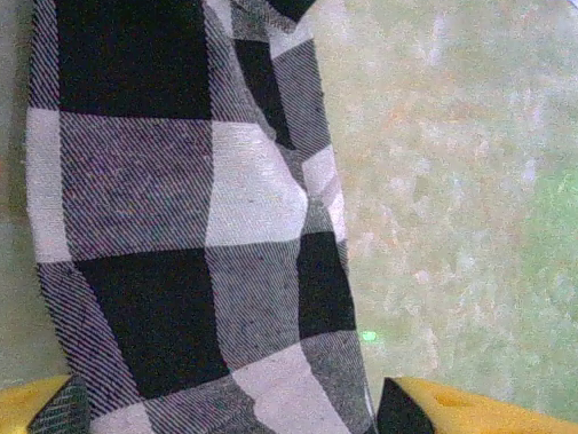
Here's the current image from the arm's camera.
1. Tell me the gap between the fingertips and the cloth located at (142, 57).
8.2 centimetres
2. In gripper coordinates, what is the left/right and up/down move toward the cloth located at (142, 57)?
left by 2.5 centimetres, up by 5.4 centimetres
